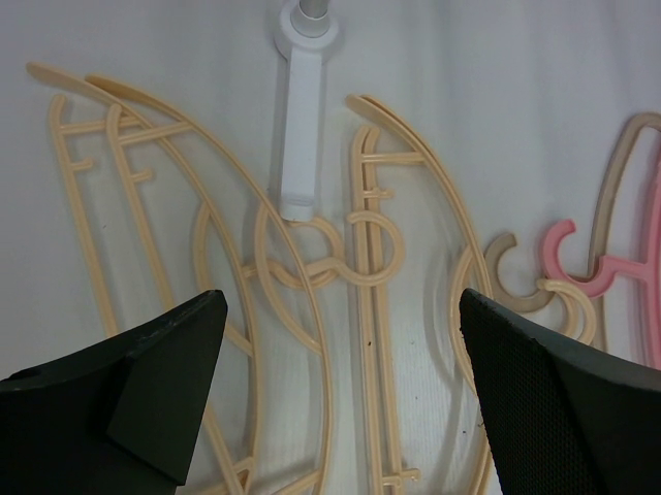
- the surface at (378, 35) to the surface at (87, 454) depth separation: 331mm.
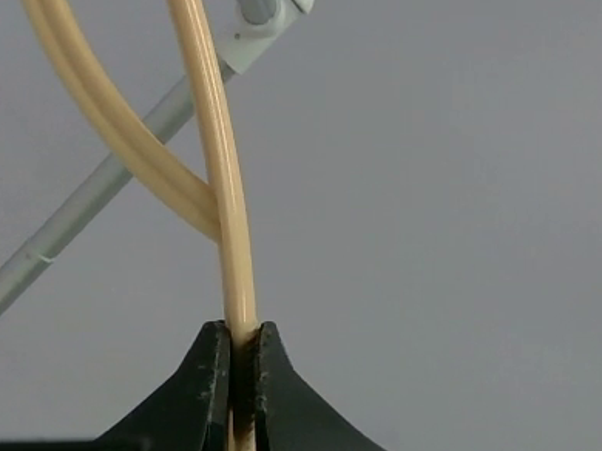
- the surface at (152, 258) to the surface at (155, 394) depth separation: 448mm.
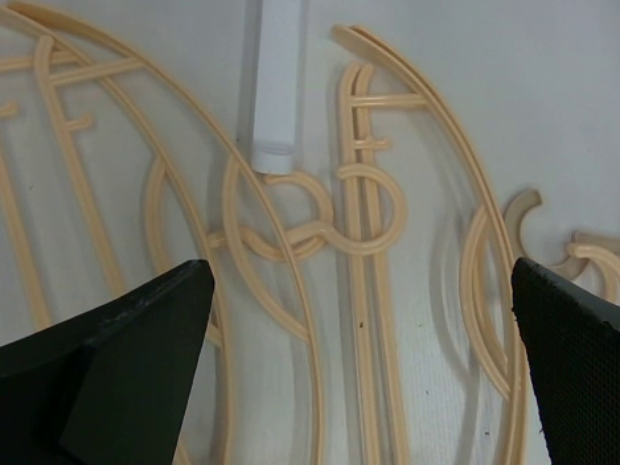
- the surface at (484, 324) to the surface at (36, 353) depth separation: 286mm.
